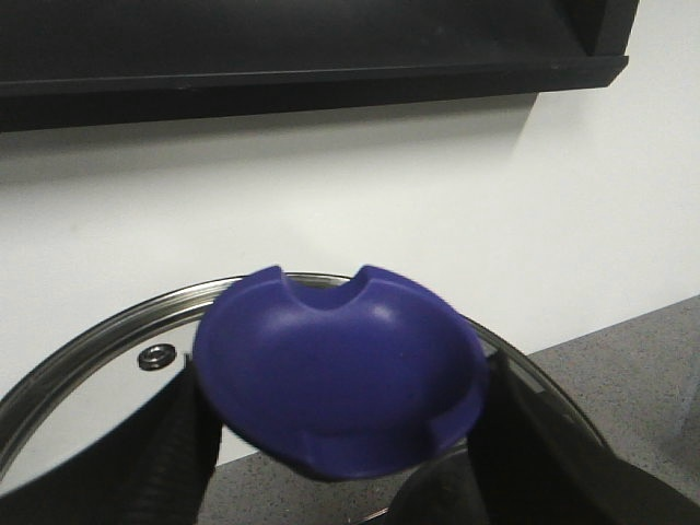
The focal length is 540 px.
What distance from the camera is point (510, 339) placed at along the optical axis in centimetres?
57.0

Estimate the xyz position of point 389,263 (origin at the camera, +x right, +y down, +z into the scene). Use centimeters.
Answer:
(3.3, 1.9, 45.1)

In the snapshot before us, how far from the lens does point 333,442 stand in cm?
9.3

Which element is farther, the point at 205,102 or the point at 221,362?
the point at 205,102

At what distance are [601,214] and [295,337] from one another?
513 millimetres

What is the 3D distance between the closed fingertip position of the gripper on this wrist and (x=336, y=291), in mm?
25

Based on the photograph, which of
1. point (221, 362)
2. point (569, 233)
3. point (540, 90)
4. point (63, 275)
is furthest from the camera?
point (569, 233)

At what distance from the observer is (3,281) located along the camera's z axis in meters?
0.32

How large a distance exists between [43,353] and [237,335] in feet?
0.93

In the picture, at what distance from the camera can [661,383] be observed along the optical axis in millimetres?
556

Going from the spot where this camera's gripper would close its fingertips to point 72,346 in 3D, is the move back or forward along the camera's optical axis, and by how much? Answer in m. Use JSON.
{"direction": "forward", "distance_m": 0.039}

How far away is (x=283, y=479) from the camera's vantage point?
436 mm

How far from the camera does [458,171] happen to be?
17.76 inches

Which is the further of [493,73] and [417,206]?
[417,206]

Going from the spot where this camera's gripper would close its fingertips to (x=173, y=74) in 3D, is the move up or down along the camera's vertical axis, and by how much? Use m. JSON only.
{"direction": "up", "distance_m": 0.115}

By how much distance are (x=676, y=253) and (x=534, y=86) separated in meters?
0.40

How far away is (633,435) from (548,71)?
0.34 meters

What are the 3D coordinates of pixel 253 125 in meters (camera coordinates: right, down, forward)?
(-0.065, -0.077, 0.357)

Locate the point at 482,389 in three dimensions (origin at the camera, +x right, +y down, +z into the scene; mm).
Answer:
(26, 29, 106)

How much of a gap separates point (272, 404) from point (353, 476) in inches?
0.92

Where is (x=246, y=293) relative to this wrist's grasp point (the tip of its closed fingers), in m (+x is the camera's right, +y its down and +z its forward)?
(-0.023, -0.021, 0.003)

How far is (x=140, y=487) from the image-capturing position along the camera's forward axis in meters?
0.07

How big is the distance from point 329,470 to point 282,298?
4.4 cm

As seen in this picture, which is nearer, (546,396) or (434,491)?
(546,396)

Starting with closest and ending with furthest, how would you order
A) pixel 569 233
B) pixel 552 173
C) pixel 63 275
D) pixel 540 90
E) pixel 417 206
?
pixel 63 275 < pixel 540 90 < pixel 417 206 < pixel 552 173 < pixel 569 233

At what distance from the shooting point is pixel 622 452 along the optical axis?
0.47m

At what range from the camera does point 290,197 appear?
388 millimetres
